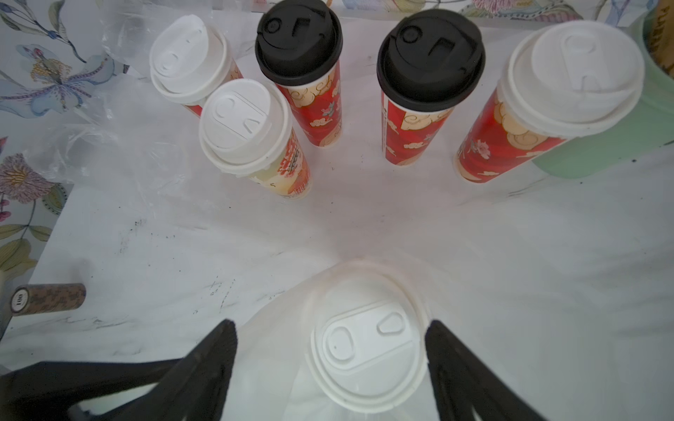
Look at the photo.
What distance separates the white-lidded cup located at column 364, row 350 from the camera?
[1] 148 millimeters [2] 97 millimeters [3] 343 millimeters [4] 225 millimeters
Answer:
1
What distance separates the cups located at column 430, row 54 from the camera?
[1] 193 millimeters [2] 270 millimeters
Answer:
1
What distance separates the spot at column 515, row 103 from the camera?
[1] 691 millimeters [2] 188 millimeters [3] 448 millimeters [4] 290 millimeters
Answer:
2
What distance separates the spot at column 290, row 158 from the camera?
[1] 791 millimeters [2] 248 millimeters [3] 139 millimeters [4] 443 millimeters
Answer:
2
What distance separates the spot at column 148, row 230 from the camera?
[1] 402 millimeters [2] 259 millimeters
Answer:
1
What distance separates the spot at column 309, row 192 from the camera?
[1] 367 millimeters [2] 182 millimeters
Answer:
1
